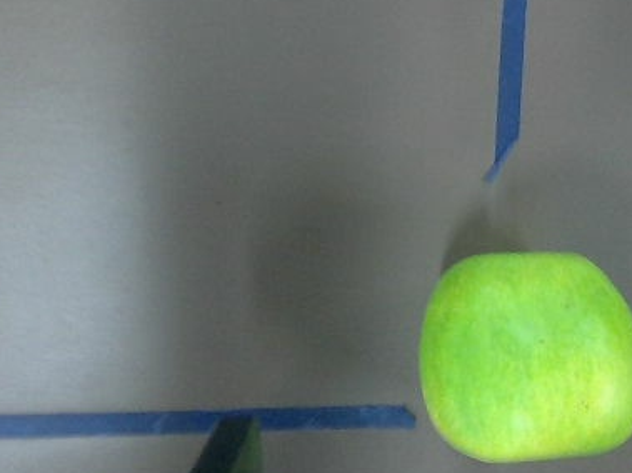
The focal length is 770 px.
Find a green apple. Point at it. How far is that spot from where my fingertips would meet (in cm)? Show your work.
Where the fingertips would meet: pixel (491, 428), depth: about 16.0 cm
Green apple: pixel (532, 347), depth: about 25.8 cm
Ahead = object depth - fingertip depth = 25.8 - 16.0 = 9.8 cm
Right of the fingertips: about 2.1 cm
Down from the fingertips: about 0.8 cm
Distance = sqrt(ahead^2 + right^2 + down^2) = sqrt(9.8^2 + 2.1^2 + 0.8^2) = 10.1 cm
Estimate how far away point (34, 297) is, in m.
0.295
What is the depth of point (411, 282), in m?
0.315
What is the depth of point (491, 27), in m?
0.307
